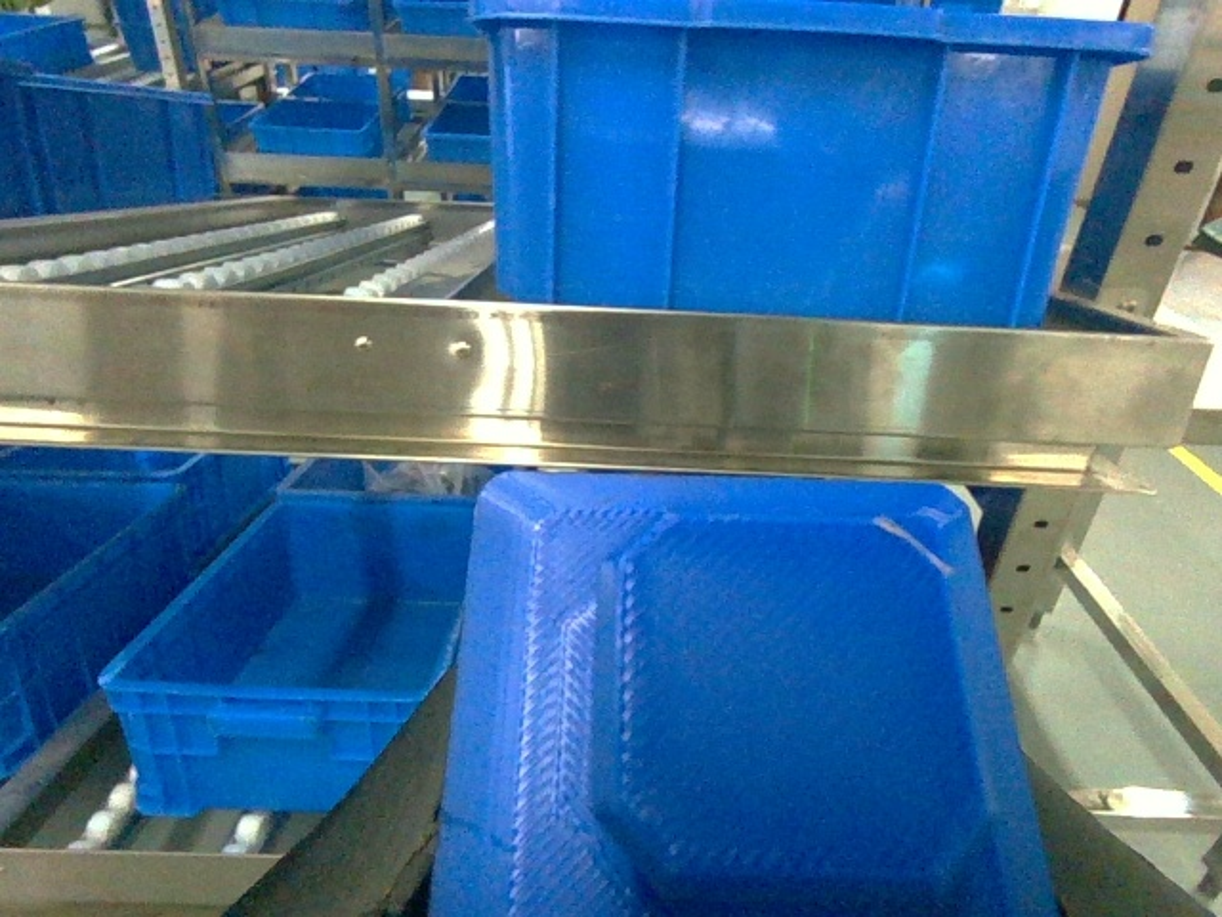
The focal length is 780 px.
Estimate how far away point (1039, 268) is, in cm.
43.6
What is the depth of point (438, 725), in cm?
7.3
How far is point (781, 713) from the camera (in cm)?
6.3
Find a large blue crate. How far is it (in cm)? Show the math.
Location: (837, 161)
Endpoints: (493, 140), (1077, 172)
Span in pixels = sqrt((1077 - 493)^2 + (172 - 140)^2) = 585 px
True span: about 31.7 cm
Distance from the camera = focal length * true span / span in pixels = 780 * 31.7 / 585 = 42.3 cm
